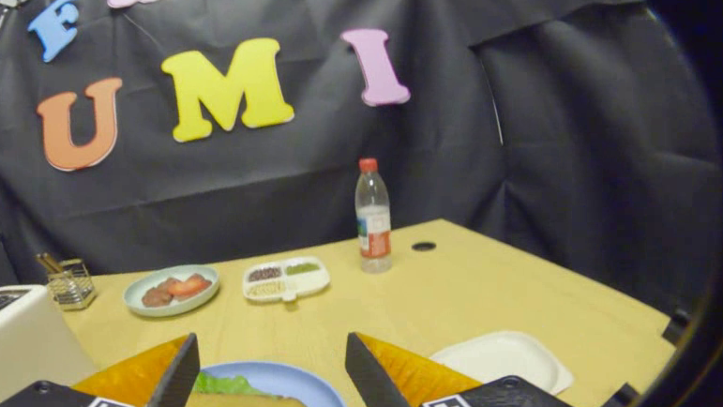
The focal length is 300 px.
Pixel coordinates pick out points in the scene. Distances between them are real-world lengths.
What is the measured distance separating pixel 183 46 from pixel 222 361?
3.115 ft

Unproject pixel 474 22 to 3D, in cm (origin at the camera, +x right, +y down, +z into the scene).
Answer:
(47.6, -73.7, 84.8)

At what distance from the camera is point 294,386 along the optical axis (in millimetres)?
246

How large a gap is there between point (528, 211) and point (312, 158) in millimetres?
768

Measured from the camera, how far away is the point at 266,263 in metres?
0.622

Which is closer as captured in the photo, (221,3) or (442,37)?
(221,3)

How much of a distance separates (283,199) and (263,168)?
118 millimetres

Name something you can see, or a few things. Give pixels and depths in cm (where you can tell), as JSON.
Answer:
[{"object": "wire holder", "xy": [70, 281]}, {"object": "white tray", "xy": [501, 355], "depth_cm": 27.4}, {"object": "white divided dish", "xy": [287, 278], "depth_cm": 55.0}, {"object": "red cap", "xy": [369, 165], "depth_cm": 54.4}]

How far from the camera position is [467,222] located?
104.7 centimetres

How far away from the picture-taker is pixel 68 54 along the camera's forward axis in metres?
0.508

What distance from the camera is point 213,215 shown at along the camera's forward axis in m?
0.776

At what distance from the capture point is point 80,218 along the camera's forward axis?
608mm

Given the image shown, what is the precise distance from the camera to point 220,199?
0.779 metres

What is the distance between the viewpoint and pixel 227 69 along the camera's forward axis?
2.450ft

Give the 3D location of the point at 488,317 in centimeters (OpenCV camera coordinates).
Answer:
(19.3, 17.9, 37.5)

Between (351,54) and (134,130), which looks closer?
(134,130)

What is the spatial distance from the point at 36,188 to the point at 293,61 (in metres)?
0.961

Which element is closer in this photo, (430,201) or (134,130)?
(134,130)
